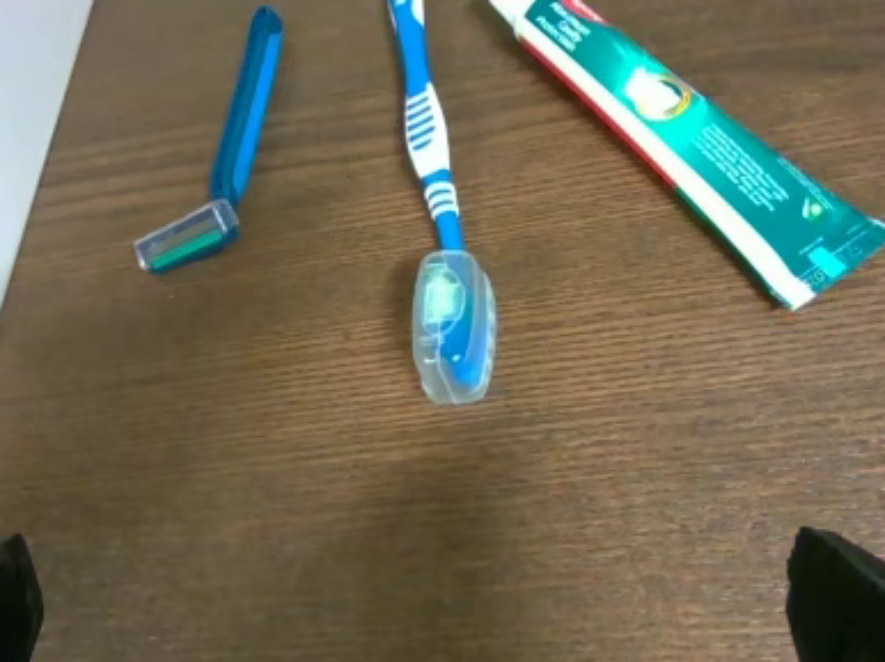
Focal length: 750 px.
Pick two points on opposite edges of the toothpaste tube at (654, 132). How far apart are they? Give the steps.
Real span ≈ 12.5 cm
Edge pixels: (512, 28), (847, 273)
Span in pixels = sqrt((847 - 512)^2 + (273 - 28)^2) = 415 px
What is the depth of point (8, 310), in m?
0.249
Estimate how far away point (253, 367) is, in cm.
21.7
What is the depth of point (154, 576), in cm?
19.2
